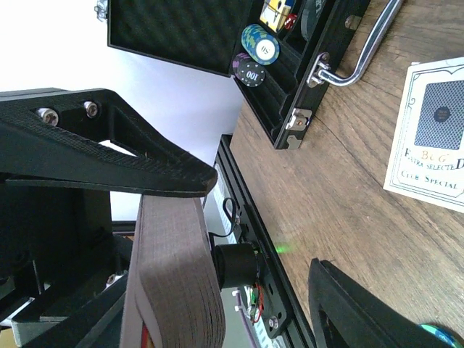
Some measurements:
Before grasping the case at x=192, y=34, what lateral and vertical alignment move is needed? Left by 0.069m, up by 0.083m.
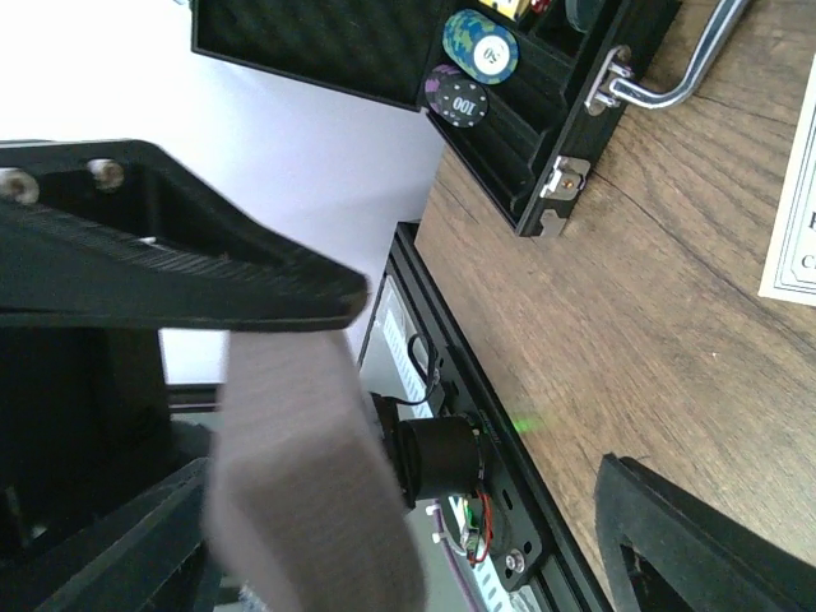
Before grasping the case at x=372, y=50, what lateral and vertical alignment move is needed? Left by 0.036m, up by 0.091m.
